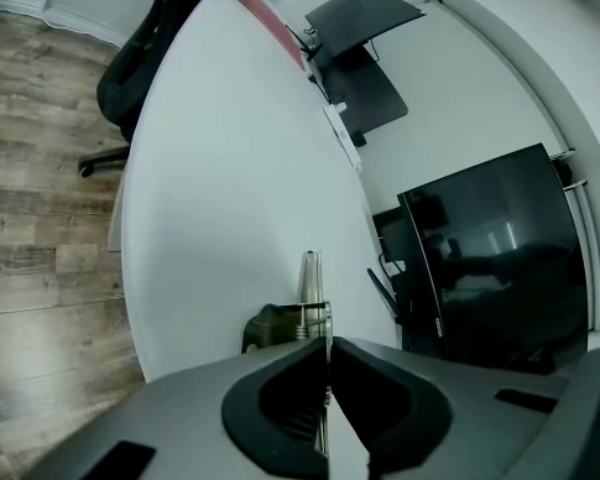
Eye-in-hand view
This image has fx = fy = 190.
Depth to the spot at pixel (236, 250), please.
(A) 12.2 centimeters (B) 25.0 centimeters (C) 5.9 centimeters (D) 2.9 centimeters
(A) 12.2 centimeters
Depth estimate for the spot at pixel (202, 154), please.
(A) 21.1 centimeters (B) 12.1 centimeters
(B) 12.1 centimeters
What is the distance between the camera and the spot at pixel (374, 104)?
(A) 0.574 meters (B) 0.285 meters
(A) 0.574 meters
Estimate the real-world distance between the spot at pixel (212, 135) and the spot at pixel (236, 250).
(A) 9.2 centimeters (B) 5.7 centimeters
(A) 9.2 centimeters
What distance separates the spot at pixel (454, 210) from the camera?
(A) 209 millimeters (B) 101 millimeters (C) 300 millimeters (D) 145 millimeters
(C) 300 millimeters
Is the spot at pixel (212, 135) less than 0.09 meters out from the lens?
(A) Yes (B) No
(B) No
